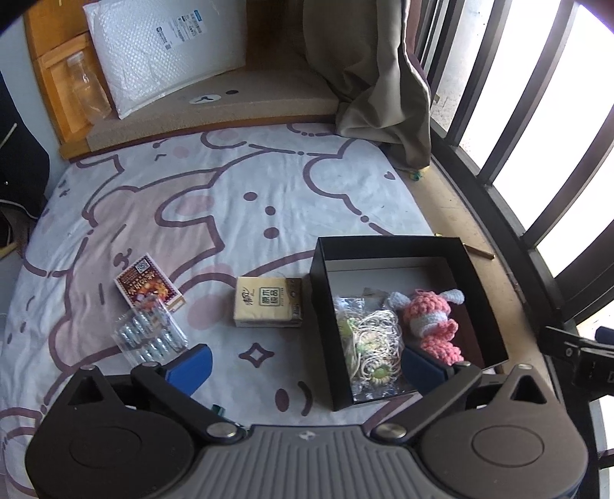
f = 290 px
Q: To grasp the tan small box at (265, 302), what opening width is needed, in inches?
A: 2.8 inches
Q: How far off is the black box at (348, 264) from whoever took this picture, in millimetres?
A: 351 millimetres
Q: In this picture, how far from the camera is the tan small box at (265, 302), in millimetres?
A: 307 millimetres
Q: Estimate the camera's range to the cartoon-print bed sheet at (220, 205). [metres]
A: 0.402 metres
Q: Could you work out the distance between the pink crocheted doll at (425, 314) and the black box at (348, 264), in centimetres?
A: 11.2 centimetres
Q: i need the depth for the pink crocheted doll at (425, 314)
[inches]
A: 11.7 inches
